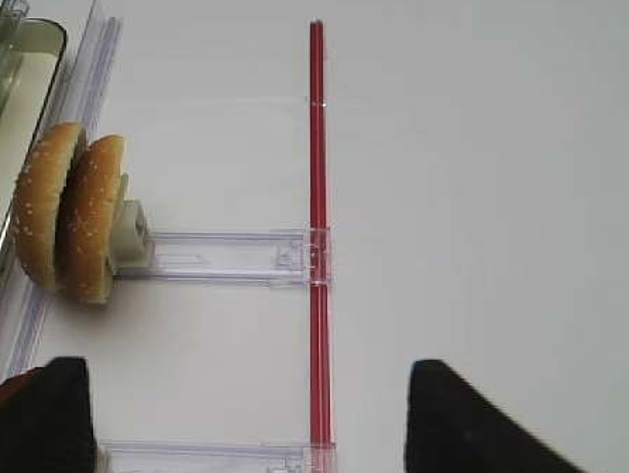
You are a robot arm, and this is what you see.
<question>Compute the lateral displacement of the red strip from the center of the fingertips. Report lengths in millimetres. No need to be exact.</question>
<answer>39 millimetres right</answer>
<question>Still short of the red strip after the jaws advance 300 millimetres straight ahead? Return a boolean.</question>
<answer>false</answer>
